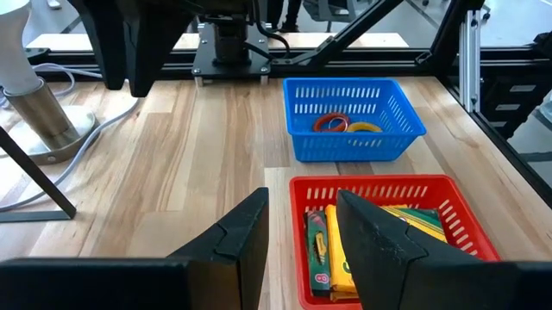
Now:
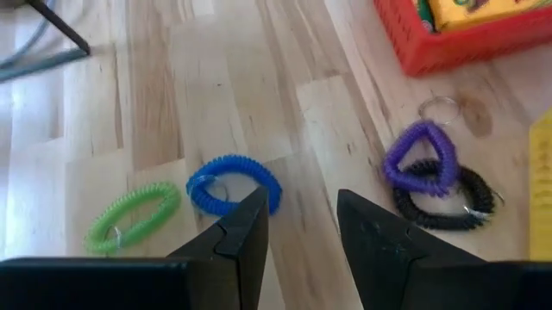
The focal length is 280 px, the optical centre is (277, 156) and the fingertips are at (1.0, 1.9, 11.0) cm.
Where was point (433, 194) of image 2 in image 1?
out of view
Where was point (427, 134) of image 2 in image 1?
out of view
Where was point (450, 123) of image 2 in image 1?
out of view
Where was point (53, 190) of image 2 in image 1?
out of view
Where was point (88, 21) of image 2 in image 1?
[84, 192]
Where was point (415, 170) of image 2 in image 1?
out of view
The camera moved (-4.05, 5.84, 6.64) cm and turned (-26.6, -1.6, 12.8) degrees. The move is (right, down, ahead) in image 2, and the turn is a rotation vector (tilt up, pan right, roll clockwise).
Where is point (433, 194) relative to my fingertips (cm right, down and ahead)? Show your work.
Same point in image 1: out of view, so can't triangulate
Depth by eye: about 15.5 cm
Right of the camera = (x - centre x) * depth / focal length = (433 - 277) * 15.5 / 280 = 8.6 cm
Down from the camera = (y - centre y) * depth / focal length = (194 - 156) * 15.5 / 280 = 2.1 cm
From the fingertips = (right, down, depth) - fingertips = (8.6, 2.1, 15.5) - (1.0, 1.9, 11.0) = (7.6, 0.2, 4.5) cm
Between the fingers? no
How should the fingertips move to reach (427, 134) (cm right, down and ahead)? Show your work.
Same point in image 1: out of view, so can't triangulate
Depth by eye: about 17.7 cm
Right of the camera = (x - centre x) * depth / focal length = (427 - 277) * 17.7 / 280 = 9.5 cm
Down from the camera = (y - centre y) * depth / focal length = (134 - 156) * 17.7 / 280 = -1.4 cm
From the fingertips = (right, down, depth) - fingertips = (9.5, -1.4, 17.7) - (1.0, 1.9, 11.0) = (8.5, -3.3, 6.7) cm
Between the fingers? no
